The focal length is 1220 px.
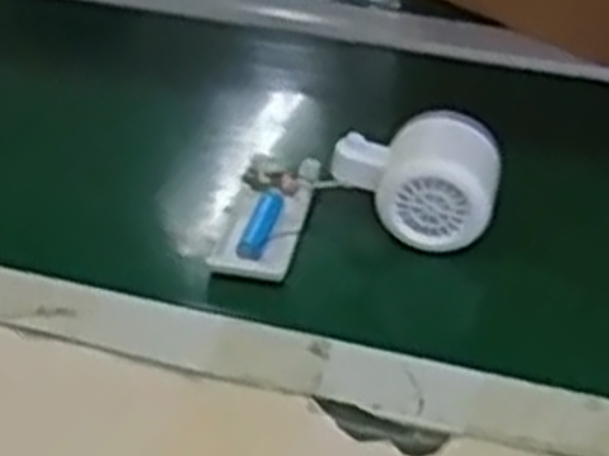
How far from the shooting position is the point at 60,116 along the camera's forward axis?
1.210 metres

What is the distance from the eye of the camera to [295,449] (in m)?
0.525

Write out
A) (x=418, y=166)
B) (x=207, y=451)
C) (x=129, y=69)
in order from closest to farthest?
(x=207, y=451), (x=418, y=166), (x=129, y=69)

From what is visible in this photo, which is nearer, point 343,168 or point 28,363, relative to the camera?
point 28,363

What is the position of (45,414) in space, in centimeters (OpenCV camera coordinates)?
(-11.4, 8.2, 53.3)

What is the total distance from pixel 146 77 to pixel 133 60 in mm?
20

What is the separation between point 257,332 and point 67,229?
742 mm

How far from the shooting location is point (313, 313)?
609 millimetres

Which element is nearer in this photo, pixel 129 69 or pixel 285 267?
pixel 285 267

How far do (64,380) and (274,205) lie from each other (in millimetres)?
165

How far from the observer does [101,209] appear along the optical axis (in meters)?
1.250

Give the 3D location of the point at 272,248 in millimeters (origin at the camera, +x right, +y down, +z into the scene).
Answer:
(-16, 11, 628)

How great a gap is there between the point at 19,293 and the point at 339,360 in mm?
167

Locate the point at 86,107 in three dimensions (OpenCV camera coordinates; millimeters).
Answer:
(-217, -121, 1206)

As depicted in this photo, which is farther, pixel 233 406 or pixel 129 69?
pixel 129 69

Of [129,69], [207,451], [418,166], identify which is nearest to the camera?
[207,451]

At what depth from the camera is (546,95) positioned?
0.782 metres

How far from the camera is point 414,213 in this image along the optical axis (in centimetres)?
62.3

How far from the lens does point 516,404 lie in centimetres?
54.6

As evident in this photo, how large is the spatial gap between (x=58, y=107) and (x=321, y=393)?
73.2cm

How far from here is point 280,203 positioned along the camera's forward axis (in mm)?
663

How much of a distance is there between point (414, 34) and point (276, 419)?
0.384 meters

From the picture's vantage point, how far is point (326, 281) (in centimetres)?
62.7
